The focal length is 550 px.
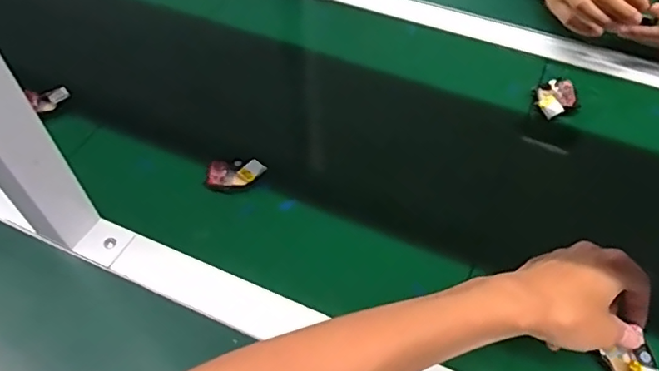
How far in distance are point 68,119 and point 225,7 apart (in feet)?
0.858

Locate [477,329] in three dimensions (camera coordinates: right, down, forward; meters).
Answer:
(0.087, 0.085, 0.320)

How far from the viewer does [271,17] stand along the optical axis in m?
0.739

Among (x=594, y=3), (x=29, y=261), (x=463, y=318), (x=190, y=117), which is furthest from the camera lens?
(x=190, y=117)

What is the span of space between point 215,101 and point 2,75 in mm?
290

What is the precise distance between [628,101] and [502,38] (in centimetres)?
15.9

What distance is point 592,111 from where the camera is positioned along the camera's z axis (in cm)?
65.1

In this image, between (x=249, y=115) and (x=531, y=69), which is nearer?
(x=531, y=69)

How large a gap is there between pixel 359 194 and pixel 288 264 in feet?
1.473

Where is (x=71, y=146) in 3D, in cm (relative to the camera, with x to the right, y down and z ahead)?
(-25.7, -3.8, 55.4)

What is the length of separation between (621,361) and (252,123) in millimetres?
569

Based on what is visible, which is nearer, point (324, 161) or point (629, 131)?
point (629, 131)

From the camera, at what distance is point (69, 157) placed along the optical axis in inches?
21.49

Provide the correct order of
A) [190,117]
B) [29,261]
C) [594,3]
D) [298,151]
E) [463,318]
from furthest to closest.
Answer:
1. [298,151]
2. [190,117]
3. [594,3]
4. [29,261]
5. [463,318]

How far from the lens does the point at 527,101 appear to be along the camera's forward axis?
1.965 feet

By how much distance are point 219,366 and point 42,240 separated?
28.6cm

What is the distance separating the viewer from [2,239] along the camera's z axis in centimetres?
49.2

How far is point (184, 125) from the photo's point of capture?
2.528 feet

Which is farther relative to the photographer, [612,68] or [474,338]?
[612,68]

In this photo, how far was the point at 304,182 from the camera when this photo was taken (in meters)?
0.898

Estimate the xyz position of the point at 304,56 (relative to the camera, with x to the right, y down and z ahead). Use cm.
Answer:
(-3.5, -17.9, 76.6)

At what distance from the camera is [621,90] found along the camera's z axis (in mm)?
624

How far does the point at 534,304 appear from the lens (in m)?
0.330
